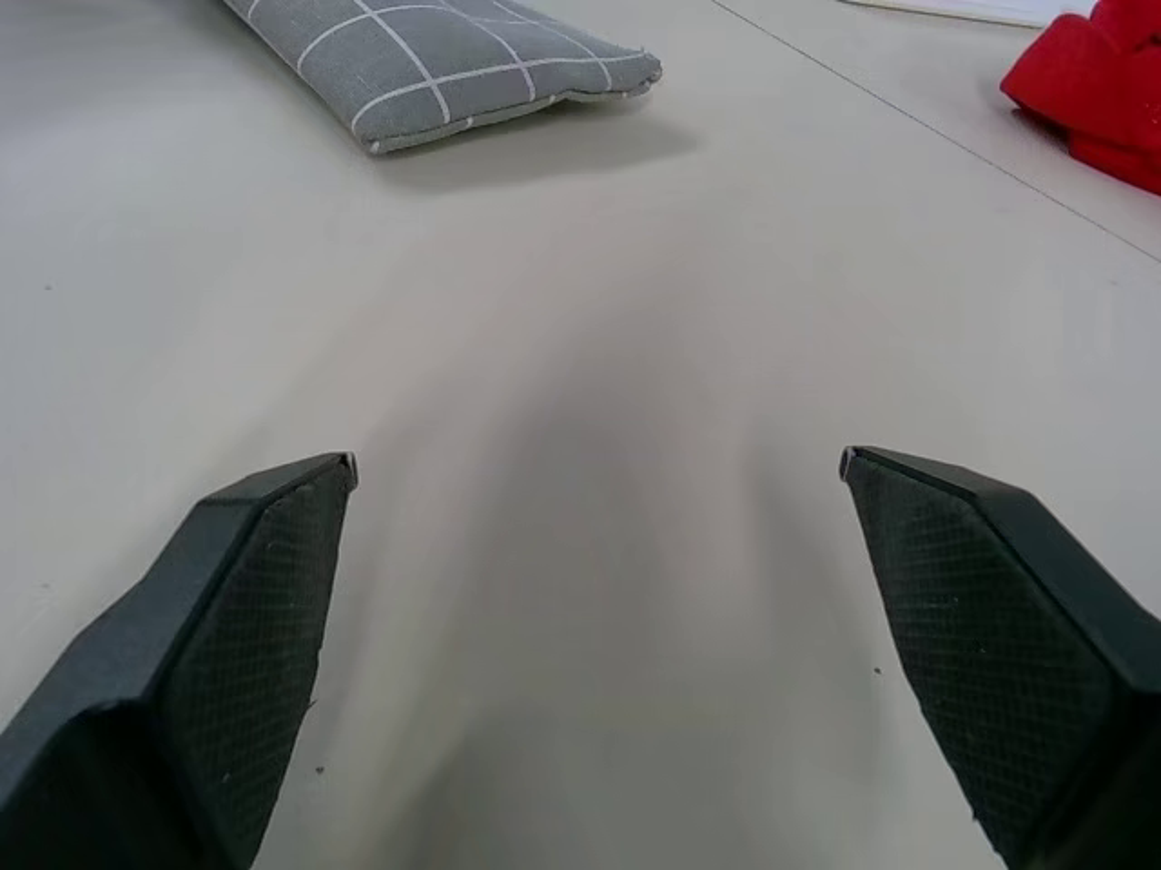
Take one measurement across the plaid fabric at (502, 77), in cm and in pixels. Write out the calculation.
Actual span ≈ 12.2 cm
Endpoints: (302, 77), (659, 77)
Apparent span = 659 - 302 = 357 px
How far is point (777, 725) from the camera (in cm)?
11.4
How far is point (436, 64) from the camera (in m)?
0.208
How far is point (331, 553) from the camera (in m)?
0.095
